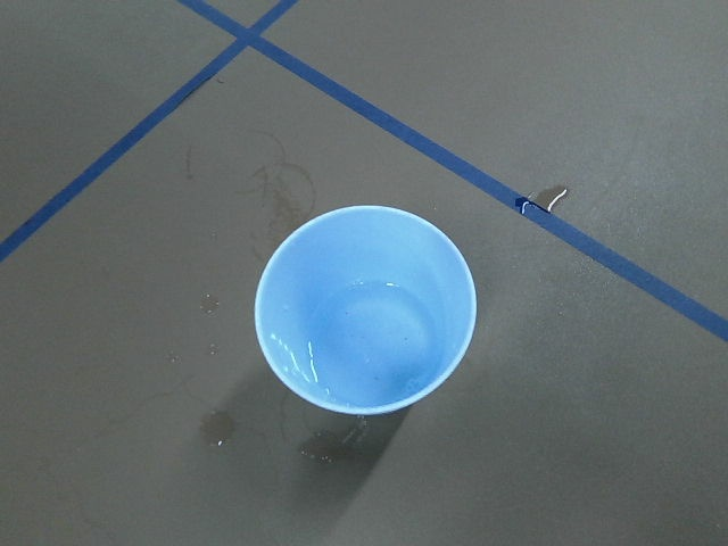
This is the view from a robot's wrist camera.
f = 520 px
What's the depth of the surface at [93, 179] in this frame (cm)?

30.9 cm.

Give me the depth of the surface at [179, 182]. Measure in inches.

12.0 in.

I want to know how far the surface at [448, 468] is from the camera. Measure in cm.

23.8 cm.

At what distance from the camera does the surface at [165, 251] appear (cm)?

28.9 cm.

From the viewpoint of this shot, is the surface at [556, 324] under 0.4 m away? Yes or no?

Yes.

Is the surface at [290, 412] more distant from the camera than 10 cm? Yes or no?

Yes.

